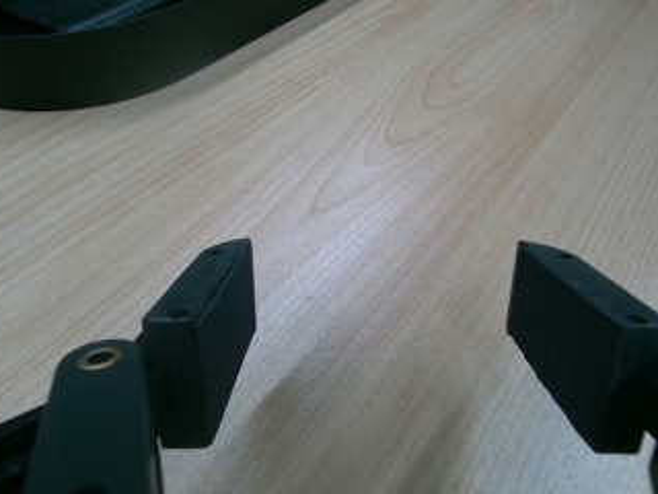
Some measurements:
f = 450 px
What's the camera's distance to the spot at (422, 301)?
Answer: Maybe 133 mm.
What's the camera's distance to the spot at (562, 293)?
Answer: Maybe 78 mm.
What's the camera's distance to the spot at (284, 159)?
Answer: Maybe 168 mm.
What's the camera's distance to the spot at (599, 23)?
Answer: Maybe 234 mm.
